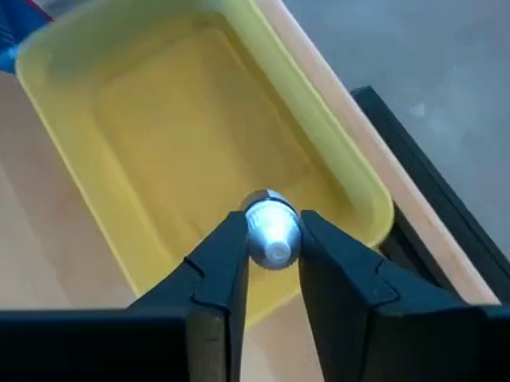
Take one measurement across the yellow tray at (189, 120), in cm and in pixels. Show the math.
Physical size: about 13.6 cm
Edge pixels: (88, 204), (307, 81)
Size in pixels = sqrt((307 - 88)^2 + (204 - 81)^2) = 251 px
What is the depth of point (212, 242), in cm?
8.4
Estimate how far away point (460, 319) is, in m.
0.042
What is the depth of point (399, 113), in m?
1.079
